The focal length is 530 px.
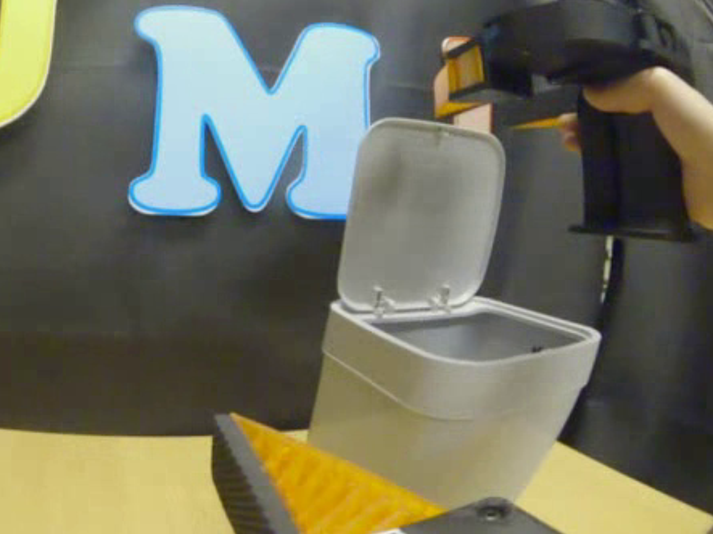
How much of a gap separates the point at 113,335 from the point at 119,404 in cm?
11.9

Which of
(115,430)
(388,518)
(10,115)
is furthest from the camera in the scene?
(115,430)

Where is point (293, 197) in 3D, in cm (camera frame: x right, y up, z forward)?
(-8.0, 10.0, 65.2)

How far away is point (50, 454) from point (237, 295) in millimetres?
348

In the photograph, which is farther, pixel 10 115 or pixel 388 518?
pixel 10 115

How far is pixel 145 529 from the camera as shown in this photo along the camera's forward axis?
471 millimetres

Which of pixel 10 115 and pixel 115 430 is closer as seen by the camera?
pixel 10 115

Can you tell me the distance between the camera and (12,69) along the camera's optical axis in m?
0.450

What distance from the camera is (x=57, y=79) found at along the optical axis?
483mm

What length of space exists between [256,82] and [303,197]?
0.173 m

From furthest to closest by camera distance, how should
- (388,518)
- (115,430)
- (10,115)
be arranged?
(115,430) → (10,115) → (388,518)

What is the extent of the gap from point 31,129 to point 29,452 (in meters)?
0.482

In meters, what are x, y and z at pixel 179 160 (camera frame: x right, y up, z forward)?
(-0.204, 0.143, 0.565)

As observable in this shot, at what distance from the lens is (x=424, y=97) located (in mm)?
720

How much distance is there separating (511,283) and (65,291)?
669 millimetres

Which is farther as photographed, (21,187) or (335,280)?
(335,280)

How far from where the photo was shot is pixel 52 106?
0.487 m

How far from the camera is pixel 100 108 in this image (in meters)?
0.519

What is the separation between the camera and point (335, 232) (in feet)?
2.339

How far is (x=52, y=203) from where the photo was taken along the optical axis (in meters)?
0.513

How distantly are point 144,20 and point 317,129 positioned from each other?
269 millimetres

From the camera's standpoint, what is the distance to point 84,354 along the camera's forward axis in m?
0.578

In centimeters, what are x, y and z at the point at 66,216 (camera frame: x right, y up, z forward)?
(-33.4, 6.5, 52.6)
